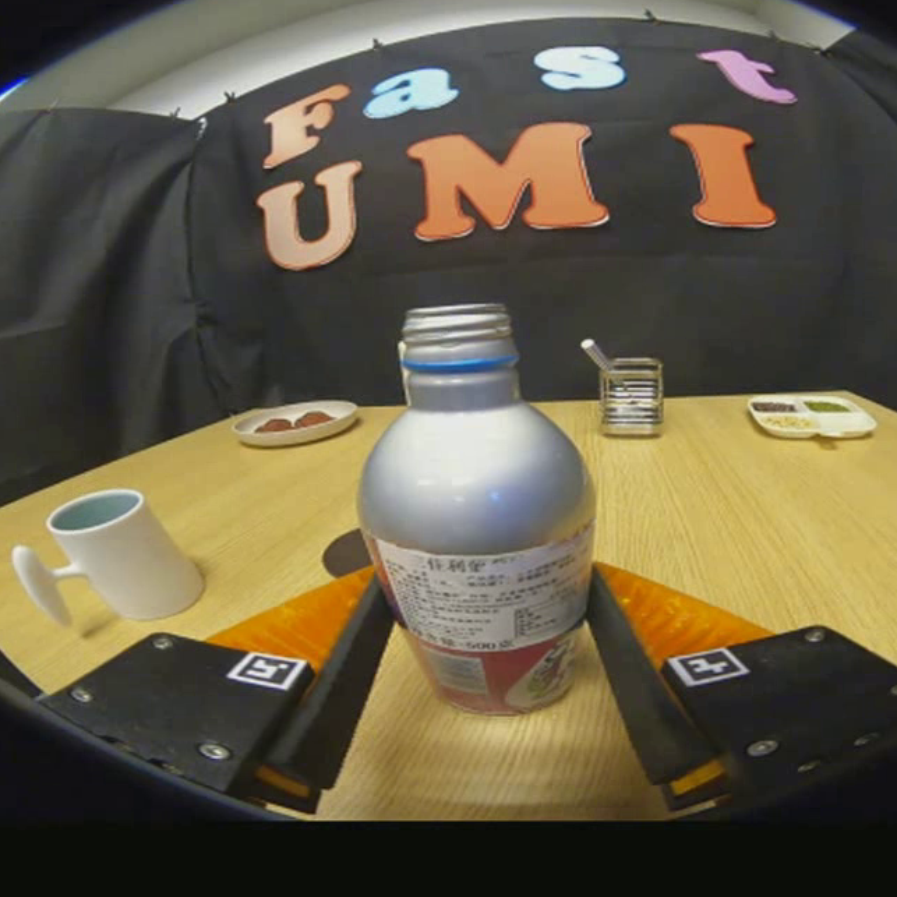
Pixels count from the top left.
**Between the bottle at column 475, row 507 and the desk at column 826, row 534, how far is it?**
30.5 centimeters or so.

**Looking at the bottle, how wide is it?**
roughly 6.1 centimeters

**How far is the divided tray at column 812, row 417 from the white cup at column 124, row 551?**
My estimate is 72.4 centimeters.

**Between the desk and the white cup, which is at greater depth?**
The desk lies farther out.

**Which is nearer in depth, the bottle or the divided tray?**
Pretty sure it's the bottle.

